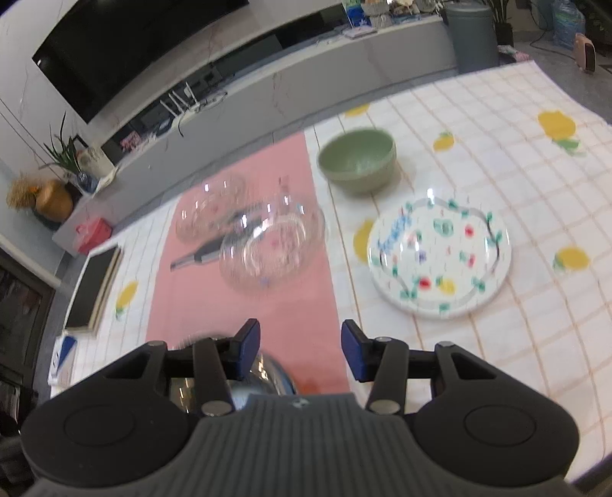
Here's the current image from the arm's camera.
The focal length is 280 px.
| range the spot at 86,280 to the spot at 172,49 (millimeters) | 1381 |
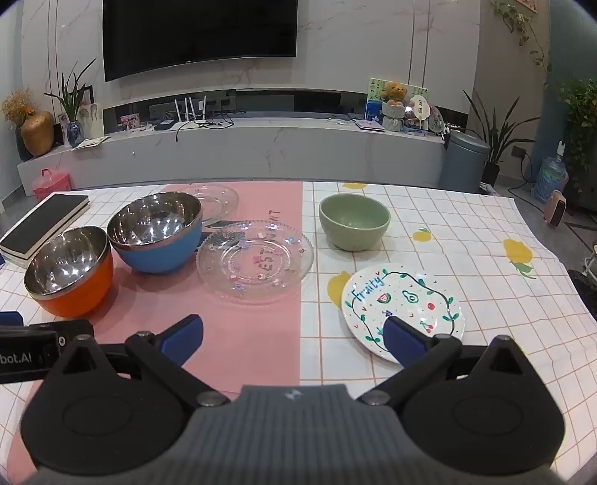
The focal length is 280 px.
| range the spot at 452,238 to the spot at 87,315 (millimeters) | 560 |
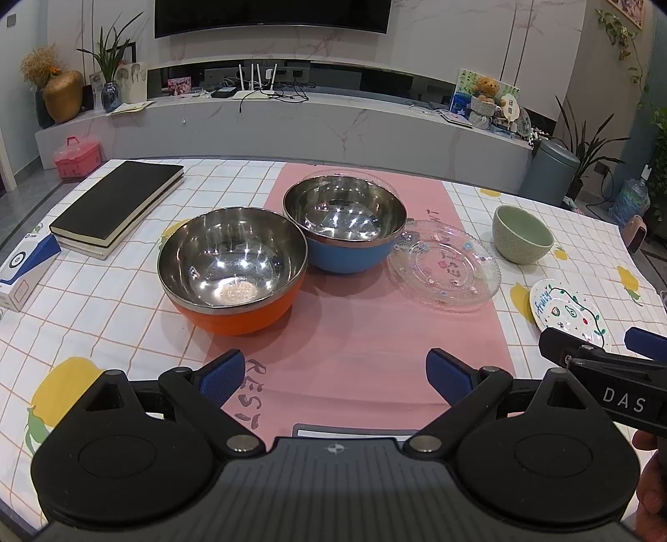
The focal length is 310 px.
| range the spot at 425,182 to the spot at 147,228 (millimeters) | 472 |
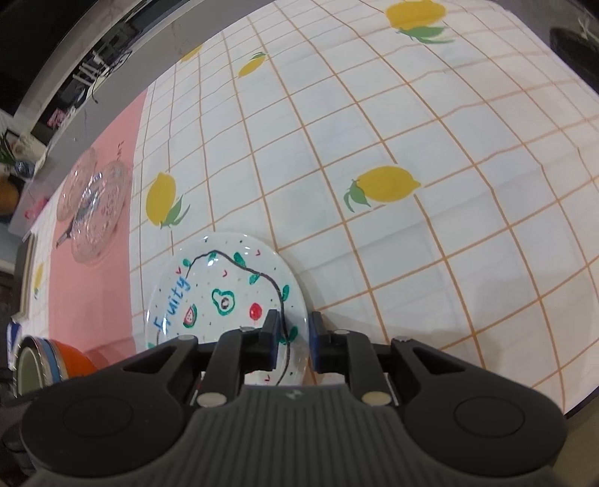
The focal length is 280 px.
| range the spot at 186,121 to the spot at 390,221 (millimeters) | 269 |
